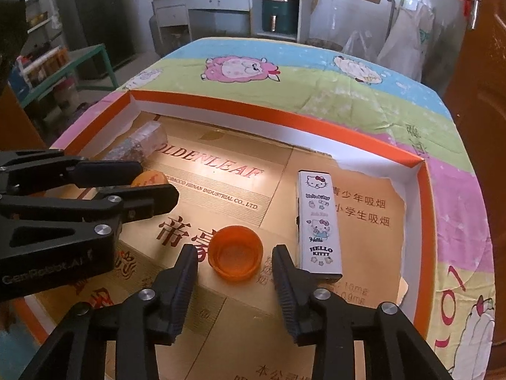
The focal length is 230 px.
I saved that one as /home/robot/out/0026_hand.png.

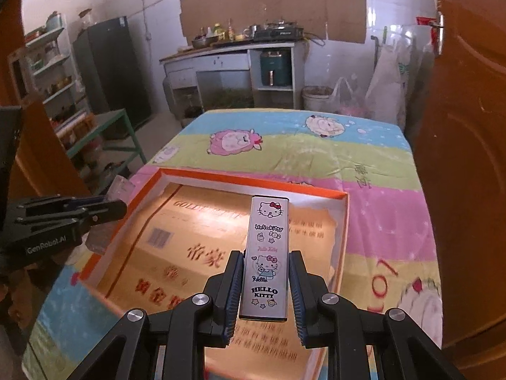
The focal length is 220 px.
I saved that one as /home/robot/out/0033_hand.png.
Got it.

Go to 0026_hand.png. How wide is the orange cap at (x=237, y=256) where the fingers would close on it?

30 millimetres

